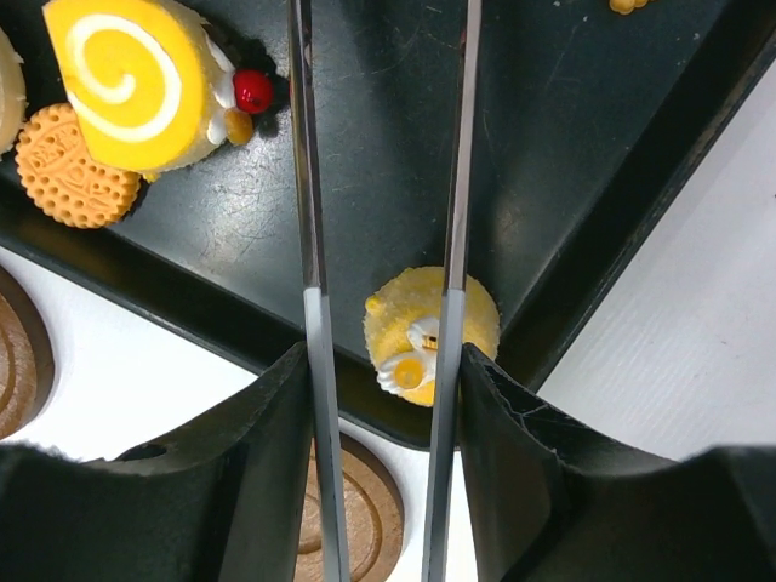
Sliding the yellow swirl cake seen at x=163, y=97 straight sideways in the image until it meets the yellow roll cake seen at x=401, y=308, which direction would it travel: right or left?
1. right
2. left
1
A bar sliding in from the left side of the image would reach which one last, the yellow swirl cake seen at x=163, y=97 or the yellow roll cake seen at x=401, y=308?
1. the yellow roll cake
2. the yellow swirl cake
1
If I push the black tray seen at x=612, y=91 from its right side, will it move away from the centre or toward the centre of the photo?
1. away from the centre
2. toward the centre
2
